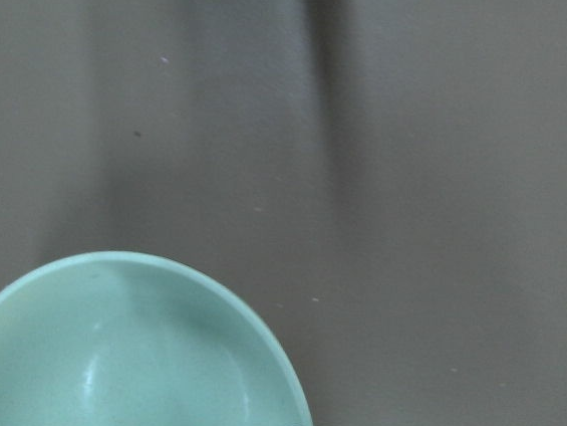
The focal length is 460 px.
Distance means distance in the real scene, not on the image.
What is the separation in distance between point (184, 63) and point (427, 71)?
12.9 centimetres

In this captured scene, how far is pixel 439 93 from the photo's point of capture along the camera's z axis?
243 millimetres

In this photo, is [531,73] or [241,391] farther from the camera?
[531,73]

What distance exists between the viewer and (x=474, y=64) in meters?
0.244

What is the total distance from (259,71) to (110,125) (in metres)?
0.084

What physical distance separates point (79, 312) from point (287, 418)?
0.331ft

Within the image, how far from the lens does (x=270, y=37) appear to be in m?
0.246

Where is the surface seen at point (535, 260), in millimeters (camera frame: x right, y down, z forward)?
(127, 24, 238)

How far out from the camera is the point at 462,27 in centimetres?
24.5

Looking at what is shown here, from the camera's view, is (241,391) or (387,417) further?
(387,417)

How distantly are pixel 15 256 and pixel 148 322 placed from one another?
0.291ft

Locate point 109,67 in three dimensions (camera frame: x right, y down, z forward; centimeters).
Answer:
(-9.4, -7.8, 24.6)

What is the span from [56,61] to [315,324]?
0.196 metres

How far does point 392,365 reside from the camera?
0.233 metres

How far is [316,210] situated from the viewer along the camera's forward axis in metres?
0.241

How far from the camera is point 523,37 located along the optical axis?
0.801ft

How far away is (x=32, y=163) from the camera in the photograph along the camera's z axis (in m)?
0.244

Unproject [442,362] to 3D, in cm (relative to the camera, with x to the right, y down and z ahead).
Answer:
(7.9, 7.4, 23.4)

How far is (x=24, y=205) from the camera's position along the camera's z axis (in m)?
0.243

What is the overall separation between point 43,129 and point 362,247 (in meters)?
0.181

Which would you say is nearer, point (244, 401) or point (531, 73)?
point (244, 401)
